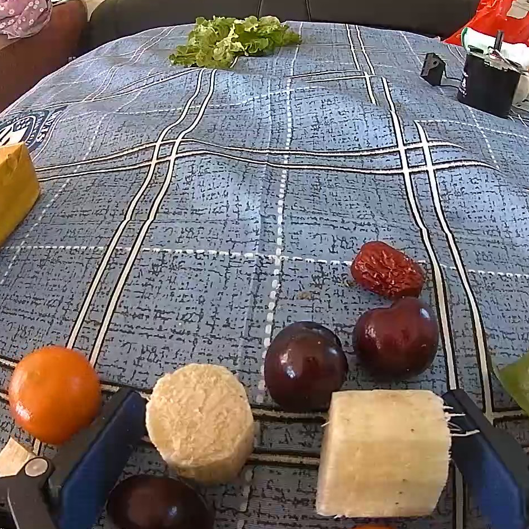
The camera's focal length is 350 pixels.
1. Hey, how wide's the red date? Roughly is fine. Say it as you would aloud.
two centimetres
2. The dark plum near column 157, row 514 from the red date near column 387, row 269, distance? Roughly is fine. Say it as you would aloud.
eleven centimetres
3. The red date — real length? Roughly is fine. Say it as you would aloud.
three centimetres
